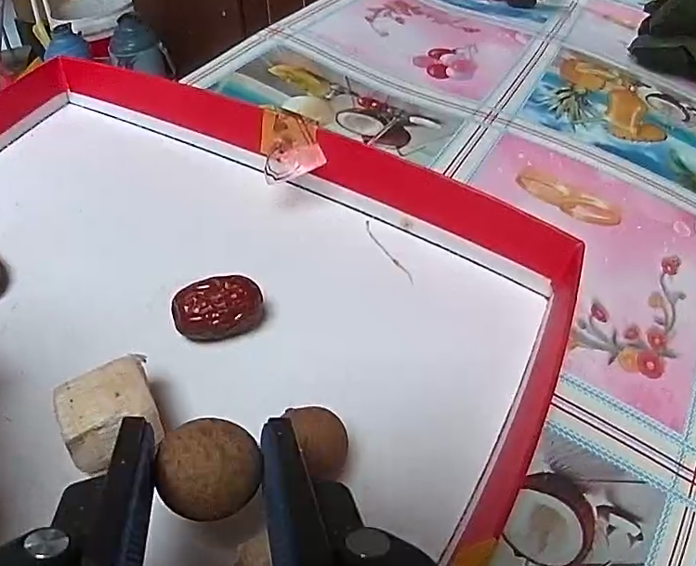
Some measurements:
<question>Estimate how far from the lens the point at (121, 77) is. Roughly is fine.</question>
<answer>24 cm</answer>
<question>I need to know: is the point at (625, 82) over 47 cm from the camera? True or false?</question>
<answer>false</answer>
<question>Give the depth of the point at (119, 272) relative to the camera. Roughly is fine.</question>
<answer>19 cm</answer>
<question>The point at (360, 164) is how far from the camera? Roughly is fine.</question>
<answer>22 cm</answer>
<question>For this image, determine the depth of the point at (19, 60). Roughly is fine.</question>
<answer>180 cm</answer>
<question>Give me the range from the camera to the point at (7, 456). Roughly is fine.</question>
<answer>14 cm</answer>
